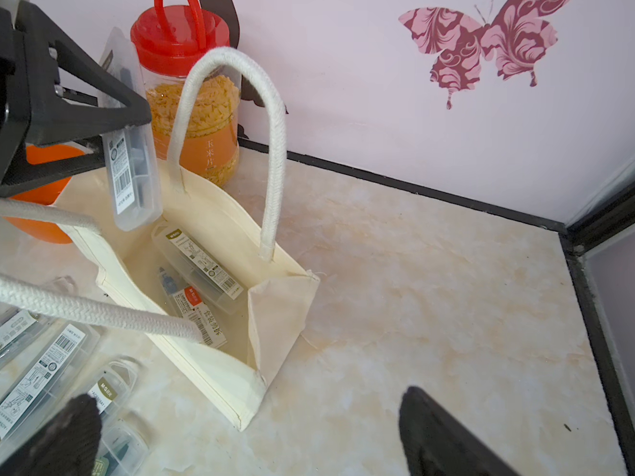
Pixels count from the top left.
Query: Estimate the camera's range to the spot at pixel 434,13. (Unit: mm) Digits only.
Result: 423
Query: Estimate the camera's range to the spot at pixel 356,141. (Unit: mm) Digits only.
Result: 557
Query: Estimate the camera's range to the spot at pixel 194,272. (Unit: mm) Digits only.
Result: 353
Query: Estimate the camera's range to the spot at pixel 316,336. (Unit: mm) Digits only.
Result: 389
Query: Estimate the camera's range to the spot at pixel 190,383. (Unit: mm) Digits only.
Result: 327
